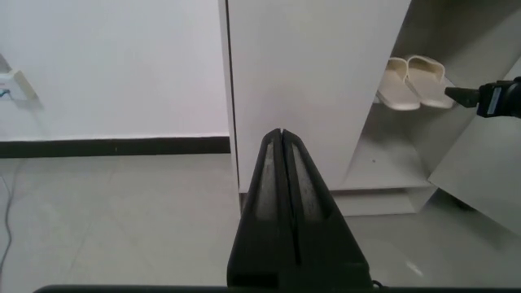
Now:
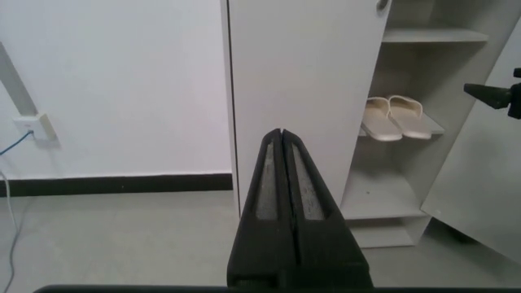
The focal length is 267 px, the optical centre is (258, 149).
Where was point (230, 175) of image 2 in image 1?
[228, 138]
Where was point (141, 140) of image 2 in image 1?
[130, 101]
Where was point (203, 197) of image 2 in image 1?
[201, 161]
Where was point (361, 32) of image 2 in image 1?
out of view
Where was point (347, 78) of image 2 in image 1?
[366, 37]
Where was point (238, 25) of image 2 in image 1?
out of view
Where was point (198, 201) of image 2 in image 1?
[195, 165]
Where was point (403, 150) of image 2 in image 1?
[415, 114]
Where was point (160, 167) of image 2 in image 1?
[154, 129]
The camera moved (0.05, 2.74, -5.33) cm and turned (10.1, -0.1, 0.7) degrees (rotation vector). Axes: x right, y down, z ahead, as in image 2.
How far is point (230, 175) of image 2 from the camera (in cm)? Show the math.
Same point in image 1: (228, 138)
Lens distortion: small
Without the rotation = (228, 138) rotated by (-10.1, 0.1, -0.7) degrees = (228, 186)
Disparity in y = 186 − 175 = 11 px
Pixels from centre = 186 − 149 = 37 px
Depth = (focal length × move down − pixels from centre × move ahead) ÷ disparity = (267 × 2.74 − 37 × (-5.33)) ÷ 11 = (731.58 − (-197.21)) ÷ 11 = 928.79 ÷ 11 = 84.4 cm
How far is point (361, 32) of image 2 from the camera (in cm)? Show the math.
Same point in image 1: out of view, so can't triangulate
Depth ≈ 39.0 cm
